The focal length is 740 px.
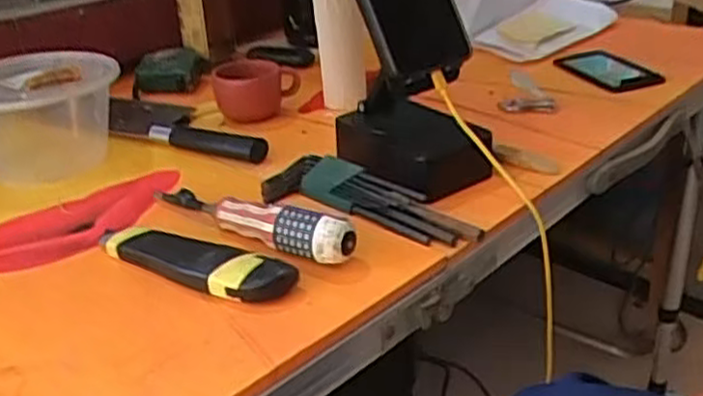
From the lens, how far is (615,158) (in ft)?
2.042

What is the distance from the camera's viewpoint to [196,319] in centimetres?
43.7

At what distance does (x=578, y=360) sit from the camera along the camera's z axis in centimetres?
113.6

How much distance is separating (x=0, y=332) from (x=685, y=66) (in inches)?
26.83

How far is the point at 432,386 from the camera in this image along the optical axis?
1.102 m

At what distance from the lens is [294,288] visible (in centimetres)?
45.8

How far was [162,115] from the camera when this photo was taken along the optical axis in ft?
2.511

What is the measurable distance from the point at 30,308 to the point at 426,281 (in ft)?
0.808

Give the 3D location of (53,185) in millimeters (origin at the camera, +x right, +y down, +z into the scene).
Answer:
(-248, -10, 619)

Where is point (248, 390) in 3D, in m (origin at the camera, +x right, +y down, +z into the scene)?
(-0.054, 0.101, 0.390)

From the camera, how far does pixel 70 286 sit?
47.7 centimetres

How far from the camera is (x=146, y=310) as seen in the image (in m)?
0.450

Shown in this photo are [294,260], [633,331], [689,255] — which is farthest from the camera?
[633,331]

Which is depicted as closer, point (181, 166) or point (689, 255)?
point (181, 166)

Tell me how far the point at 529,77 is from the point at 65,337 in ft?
1.646

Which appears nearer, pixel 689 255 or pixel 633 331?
pixel 689 255

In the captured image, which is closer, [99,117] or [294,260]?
[294,260]

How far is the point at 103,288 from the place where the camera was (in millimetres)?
473

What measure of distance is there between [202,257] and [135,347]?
81mm

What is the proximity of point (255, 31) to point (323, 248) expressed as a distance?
2.073 feet

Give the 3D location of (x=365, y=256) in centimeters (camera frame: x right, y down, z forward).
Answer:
(0.9, 3.9, 49.7)

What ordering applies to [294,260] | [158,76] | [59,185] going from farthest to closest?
[158,76] > [59,185] > [294,260]

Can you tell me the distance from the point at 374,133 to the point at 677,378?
82.8cm
